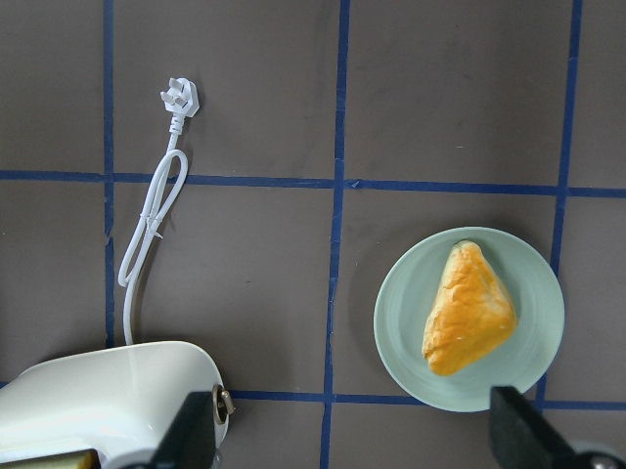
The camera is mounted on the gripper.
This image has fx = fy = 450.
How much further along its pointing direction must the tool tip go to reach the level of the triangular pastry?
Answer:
280 millimetres
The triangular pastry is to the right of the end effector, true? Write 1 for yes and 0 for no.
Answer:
1
